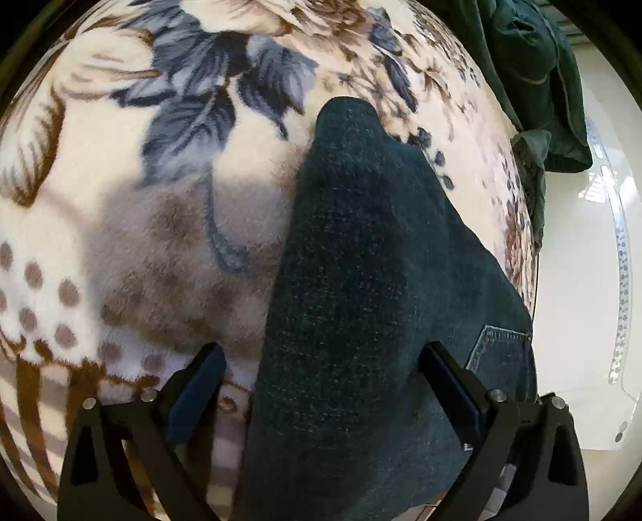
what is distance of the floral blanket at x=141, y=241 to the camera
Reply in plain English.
The depth is 2.6 in.
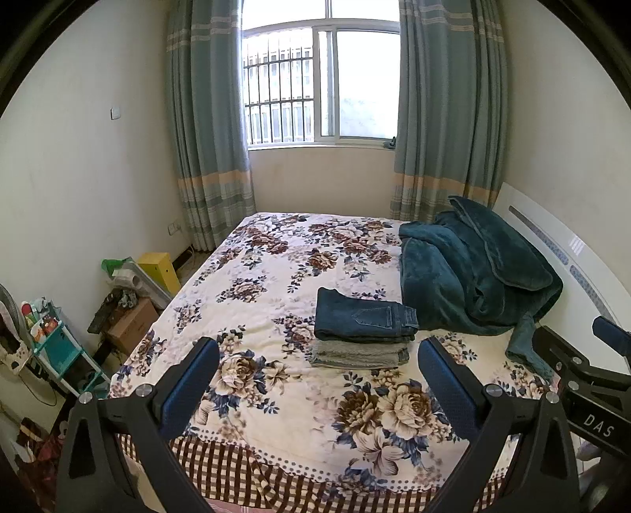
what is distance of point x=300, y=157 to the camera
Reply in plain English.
The depth is 64.4 in.
